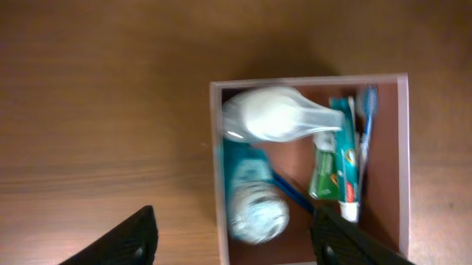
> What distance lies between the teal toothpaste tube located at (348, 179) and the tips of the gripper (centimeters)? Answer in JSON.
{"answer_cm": 23}
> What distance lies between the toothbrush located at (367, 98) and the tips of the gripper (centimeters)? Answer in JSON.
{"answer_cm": 25}
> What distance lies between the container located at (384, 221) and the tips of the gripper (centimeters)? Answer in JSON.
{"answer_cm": 26}
